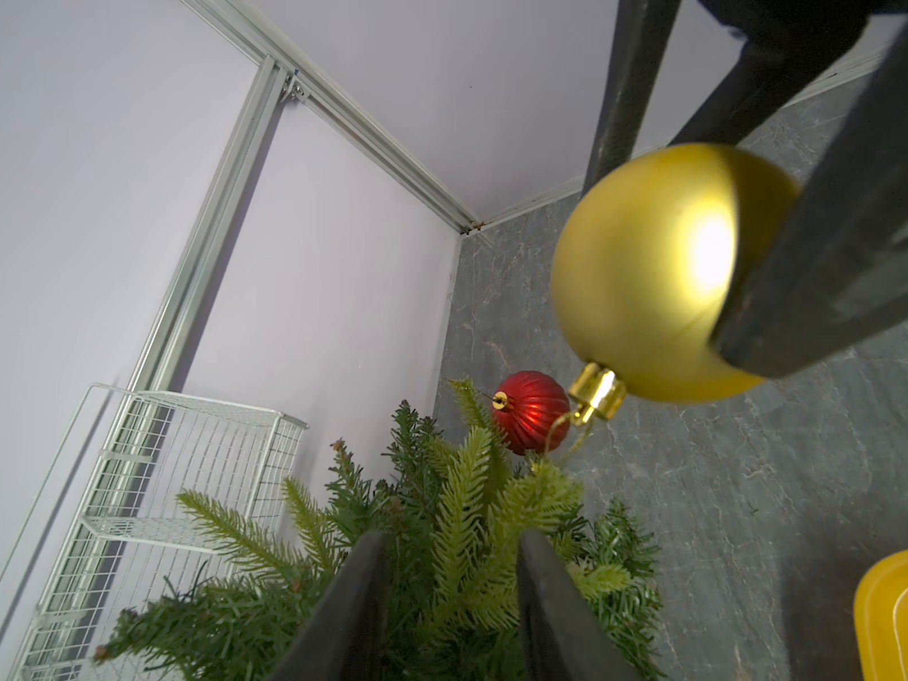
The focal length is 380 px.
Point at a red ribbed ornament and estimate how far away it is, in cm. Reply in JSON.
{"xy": [531, 403], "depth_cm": 25.9}
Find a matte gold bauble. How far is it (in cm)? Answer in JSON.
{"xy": [667, 235], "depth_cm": 7.3}
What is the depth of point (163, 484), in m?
0.408
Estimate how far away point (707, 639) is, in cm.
32.4
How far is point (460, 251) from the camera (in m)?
0.752
